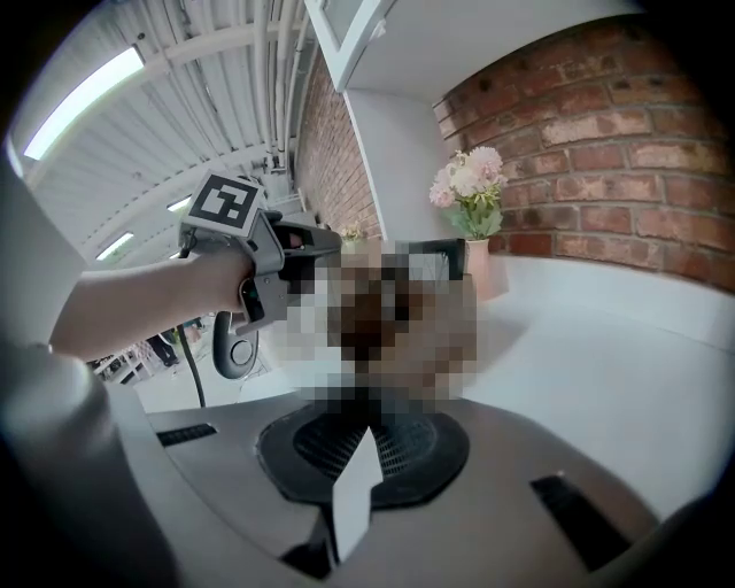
The actual distance between pixel (310, 173) and pixel (210, 289) is close to 233.3 cm.
From the viewpoint of this photo, pixel (323, 160) is 131.0 cm away.
Between pixel (223, 208) and pixel (373, 168), the greater distance from the camera belongs to pixel (373, 168).
The depth of pixel (252, 162) is 228.2 cm.
